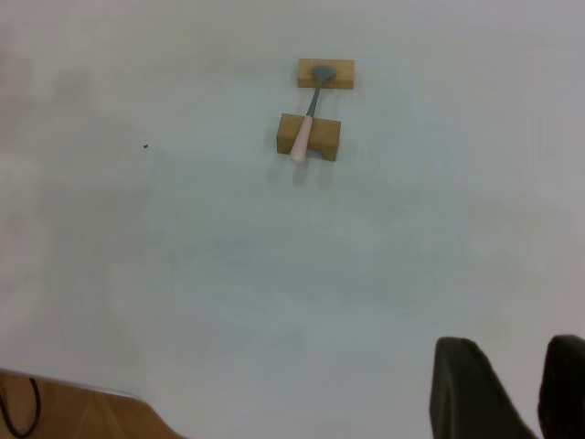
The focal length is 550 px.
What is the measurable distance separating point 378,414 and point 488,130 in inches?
12.22

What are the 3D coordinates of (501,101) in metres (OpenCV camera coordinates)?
(0.225, -0.129, 0.590)

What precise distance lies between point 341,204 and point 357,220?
0.02 meters

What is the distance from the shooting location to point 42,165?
0.54 meters

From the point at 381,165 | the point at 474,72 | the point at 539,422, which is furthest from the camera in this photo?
the point at 474,72

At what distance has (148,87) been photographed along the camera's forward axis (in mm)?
594

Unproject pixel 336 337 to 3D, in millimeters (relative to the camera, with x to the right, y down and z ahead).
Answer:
(41, 94, 463)

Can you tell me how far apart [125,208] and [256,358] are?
0.19 m

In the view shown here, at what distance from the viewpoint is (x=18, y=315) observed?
47.0 centimetres

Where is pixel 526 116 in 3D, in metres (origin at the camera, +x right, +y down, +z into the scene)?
(0.247, -0.111, 0.581)

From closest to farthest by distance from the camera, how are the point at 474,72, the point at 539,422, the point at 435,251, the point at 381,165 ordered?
the point at 539,422 < the point at 435,251 < the point at 381,165 < the point at 474,72

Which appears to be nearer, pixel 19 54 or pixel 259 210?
pixel 259 210

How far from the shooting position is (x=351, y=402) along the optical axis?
1.435 ft

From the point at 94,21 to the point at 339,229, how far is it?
0.38 m

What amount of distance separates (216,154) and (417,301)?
9.42 inches

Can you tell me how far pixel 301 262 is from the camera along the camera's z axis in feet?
1.63

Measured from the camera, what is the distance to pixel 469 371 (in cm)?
10.6

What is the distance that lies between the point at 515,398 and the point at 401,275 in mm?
131

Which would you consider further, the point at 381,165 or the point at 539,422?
the point at 381,165

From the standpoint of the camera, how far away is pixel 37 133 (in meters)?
0.56

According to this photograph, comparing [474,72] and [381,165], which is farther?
[474,72]

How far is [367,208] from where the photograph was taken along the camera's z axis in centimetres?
52.5

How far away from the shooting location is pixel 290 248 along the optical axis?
503mm
